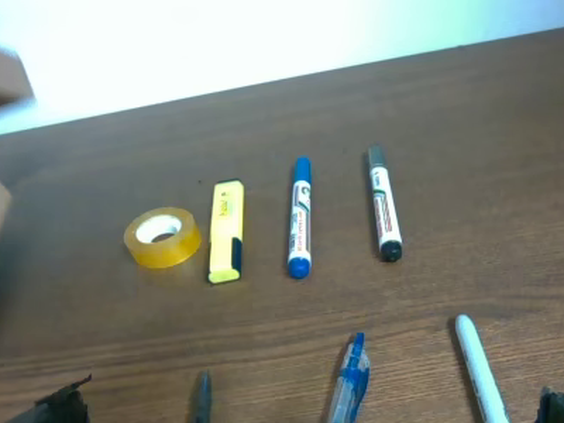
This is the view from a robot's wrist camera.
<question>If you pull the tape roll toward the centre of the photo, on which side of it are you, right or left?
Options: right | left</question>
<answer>right</answer>
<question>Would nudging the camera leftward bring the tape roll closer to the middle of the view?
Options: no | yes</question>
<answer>yes</answer>
